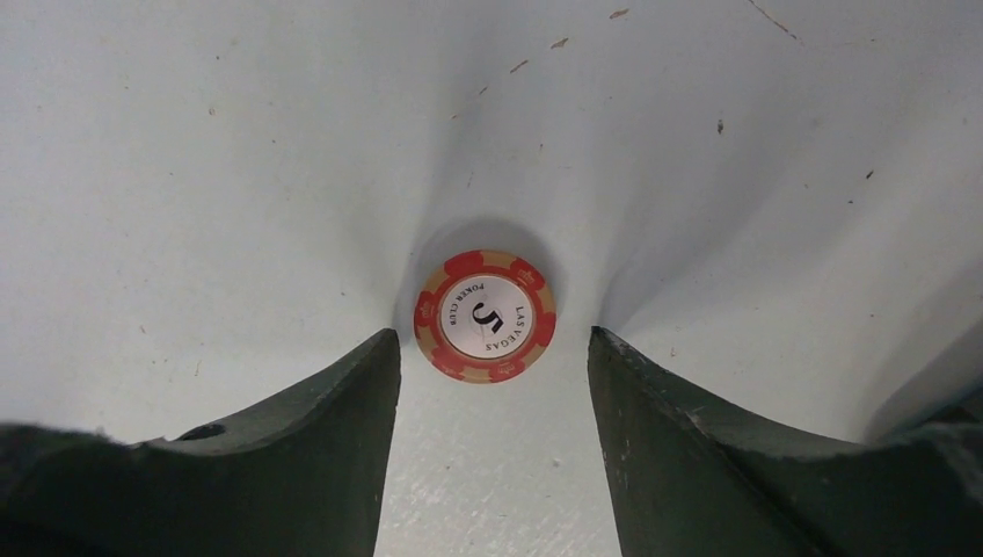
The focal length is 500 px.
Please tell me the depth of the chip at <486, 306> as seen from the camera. 14.3 cm
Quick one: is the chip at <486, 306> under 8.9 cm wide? Yes
